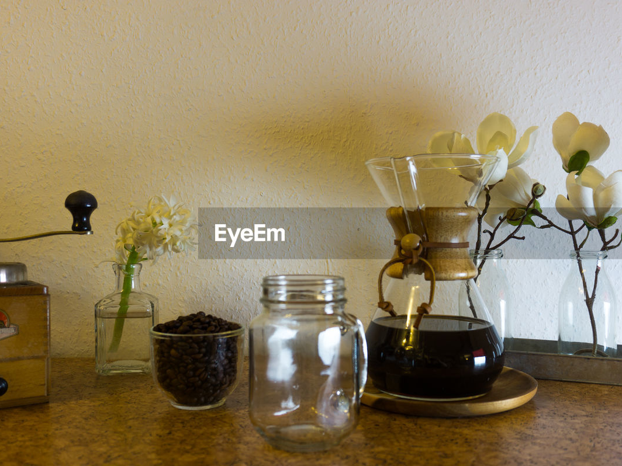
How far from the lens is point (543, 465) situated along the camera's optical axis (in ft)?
1.65

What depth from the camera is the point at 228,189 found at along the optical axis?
36.6 inches

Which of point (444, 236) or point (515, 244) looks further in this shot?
point (515, 244)

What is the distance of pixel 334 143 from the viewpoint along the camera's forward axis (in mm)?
928

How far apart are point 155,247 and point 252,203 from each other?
21 cm

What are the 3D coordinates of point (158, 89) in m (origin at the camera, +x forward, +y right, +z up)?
(0.93, -0.26, 0.24)

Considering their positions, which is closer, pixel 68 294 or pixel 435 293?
pixel 435 293

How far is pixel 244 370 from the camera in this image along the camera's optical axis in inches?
33.5

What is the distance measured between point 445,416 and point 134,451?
334 millimetres

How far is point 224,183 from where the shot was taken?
93 cm

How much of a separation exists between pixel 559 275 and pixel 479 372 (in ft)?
1.25

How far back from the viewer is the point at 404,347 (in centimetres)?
63

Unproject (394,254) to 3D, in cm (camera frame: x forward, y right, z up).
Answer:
(68, 10, -3)

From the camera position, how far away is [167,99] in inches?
36.6

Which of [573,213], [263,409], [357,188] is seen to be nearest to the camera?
[263,409]

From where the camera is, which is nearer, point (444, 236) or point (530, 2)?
point (444, 236)

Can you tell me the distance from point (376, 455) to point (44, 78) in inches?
31.8

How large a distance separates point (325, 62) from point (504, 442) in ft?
2.13

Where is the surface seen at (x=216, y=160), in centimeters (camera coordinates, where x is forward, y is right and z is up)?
(93, -16, 12)

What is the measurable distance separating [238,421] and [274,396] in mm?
81

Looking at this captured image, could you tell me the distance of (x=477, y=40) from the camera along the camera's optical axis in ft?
2.99

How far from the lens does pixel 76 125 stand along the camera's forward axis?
93cm

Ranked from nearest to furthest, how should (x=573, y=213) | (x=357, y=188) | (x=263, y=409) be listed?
(x=263, y=409)
(x=573, y=213)
(x=357, y=188)
